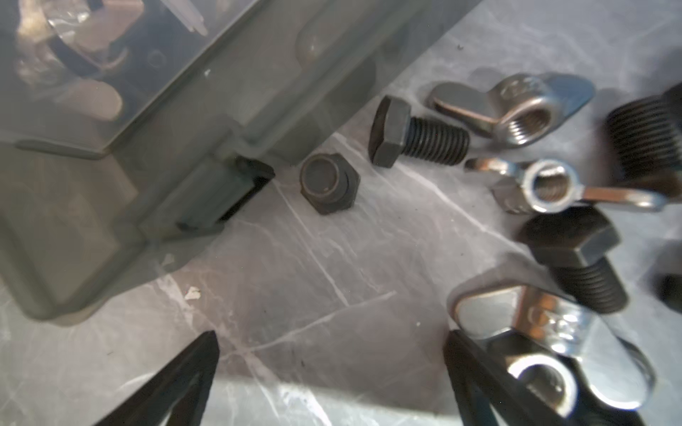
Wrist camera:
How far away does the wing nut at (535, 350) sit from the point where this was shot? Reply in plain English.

The wing nut at (535, 350) appears at a camera distance of 8.5 centimetres.

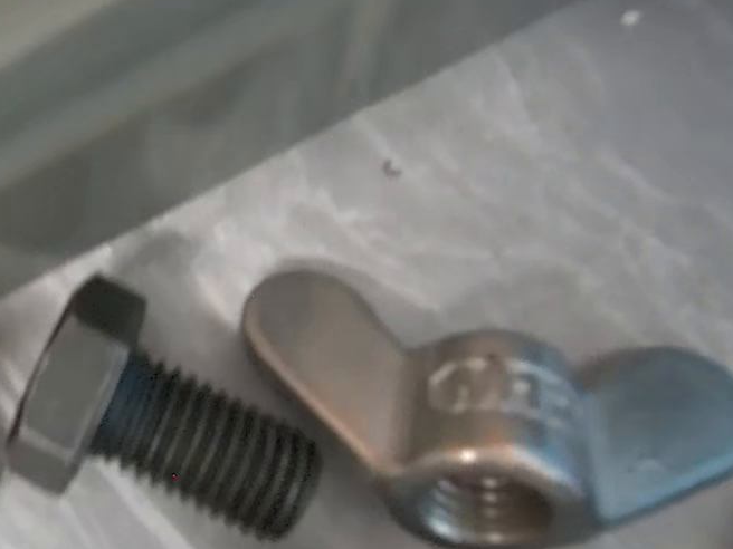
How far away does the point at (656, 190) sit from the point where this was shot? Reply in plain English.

The point at (656, 190) appears at a camera distance of 10.9 centimetres.

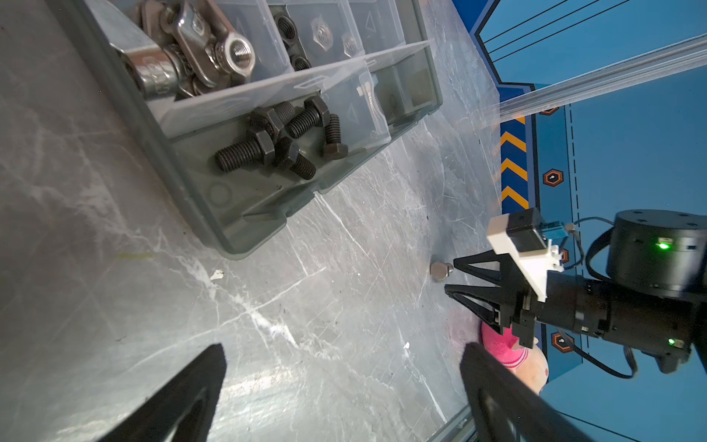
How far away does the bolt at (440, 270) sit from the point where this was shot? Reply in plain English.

The bolt at (440, 270) appears at a camera distance of 35.9 centimetres.

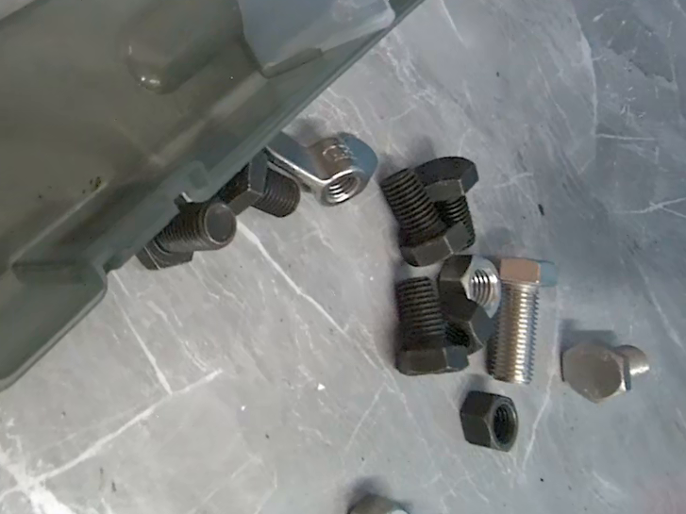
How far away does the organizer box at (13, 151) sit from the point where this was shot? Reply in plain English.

The organizer box at (13, 151) appears at a camera distance of 16.0 centimetres.

